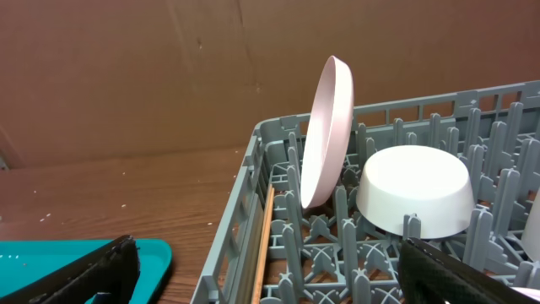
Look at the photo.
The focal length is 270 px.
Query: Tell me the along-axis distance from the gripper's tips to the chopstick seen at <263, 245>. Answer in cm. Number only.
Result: 17.1
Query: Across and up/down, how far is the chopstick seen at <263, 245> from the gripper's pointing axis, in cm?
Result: 0.6 left / 15.9 down
